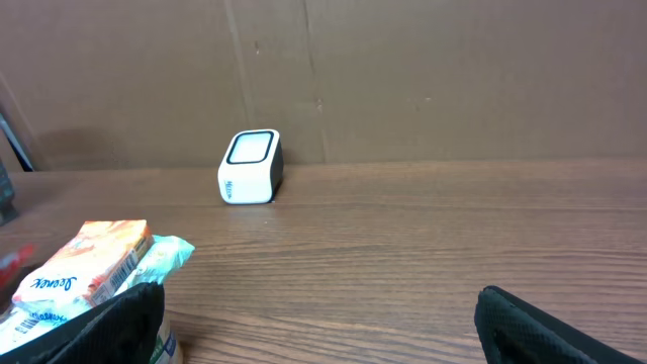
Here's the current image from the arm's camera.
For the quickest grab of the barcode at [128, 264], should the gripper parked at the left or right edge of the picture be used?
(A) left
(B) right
A
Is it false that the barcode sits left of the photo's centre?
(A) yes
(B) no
B
